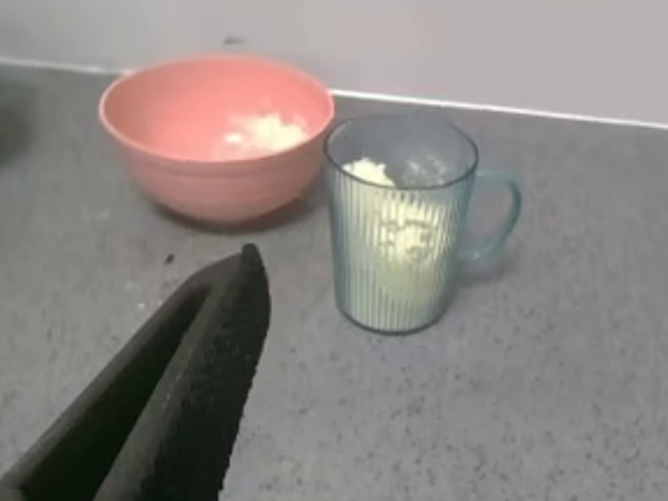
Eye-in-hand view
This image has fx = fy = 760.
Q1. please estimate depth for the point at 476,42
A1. about 67.2 cm

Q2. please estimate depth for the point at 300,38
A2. about 69.5 cm

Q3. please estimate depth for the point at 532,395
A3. about 41.5 cm

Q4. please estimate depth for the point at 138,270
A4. about 50.6 cm

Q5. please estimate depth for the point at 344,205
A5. about 40.8 cm

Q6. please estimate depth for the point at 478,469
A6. about 37.6 cm

